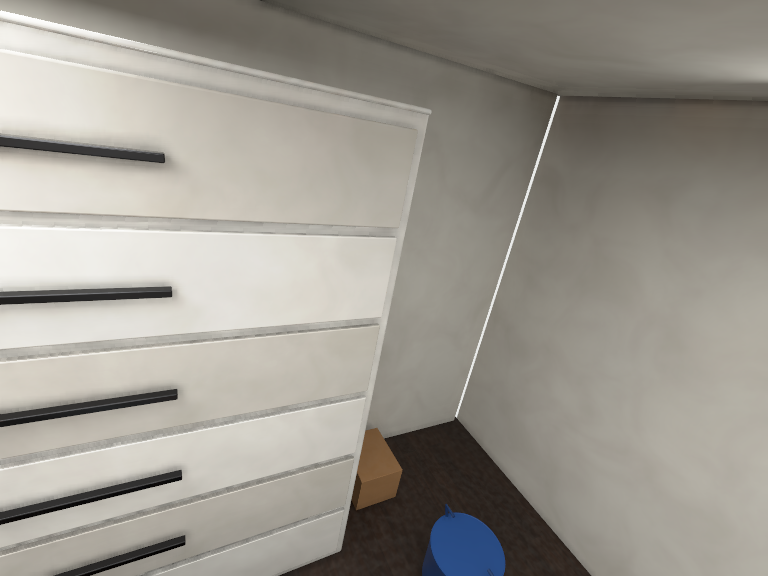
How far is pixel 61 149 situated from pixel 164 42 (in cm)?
91.0

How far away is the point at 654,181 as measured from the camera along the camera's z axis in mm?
2078

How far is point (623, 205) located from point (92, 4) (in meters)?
2.696

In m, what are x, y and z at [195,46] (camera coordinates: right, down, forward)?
(-0.791, -1.013, 1.576)

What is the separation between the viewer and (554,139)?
2.615 m

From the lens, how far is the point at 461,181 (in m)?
2.477

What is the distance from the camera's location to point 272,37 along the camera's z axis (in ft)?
5.517

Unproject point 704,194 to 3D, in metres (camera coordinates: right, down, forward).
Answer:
(1.607, -0.469, 1.883)

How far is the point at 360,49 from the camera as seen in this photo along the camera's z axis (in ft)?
6.115

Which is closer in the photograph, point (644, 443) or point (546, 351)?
point (644, 443)

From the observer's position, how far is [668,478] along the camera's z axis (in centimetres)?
207.3

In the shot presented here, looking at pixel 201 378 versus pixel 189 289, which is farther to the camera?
pixel 201 378

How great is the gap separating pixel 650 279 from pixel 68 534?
2.959 meters

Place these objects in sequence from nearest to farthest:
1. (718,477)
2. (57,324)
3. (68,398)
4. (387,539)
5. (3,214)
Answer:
(3,214) < (57,324) < (68,398) < (718,477) < (387,539)

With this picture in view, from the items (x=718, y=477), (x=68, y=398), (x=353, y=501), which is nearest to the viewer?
(x=68, y=398)

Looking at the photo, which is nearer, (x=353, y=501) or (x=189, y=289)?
(x=189, y=289)

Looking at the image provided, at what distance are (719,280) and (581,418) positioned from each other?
1178 millimetres

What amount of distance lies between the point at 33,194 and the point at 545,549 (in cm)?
331.5

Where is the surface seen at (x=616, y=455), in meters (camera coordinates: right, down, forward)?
(1.436, 1.035, 2.320)

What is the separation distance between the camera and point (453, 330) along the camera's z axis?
121.08 inches

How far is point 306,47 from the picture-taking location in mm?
1757

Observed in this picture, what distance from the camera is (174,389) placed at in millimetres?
1345

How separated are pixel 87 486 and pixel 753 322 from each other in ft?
9.427
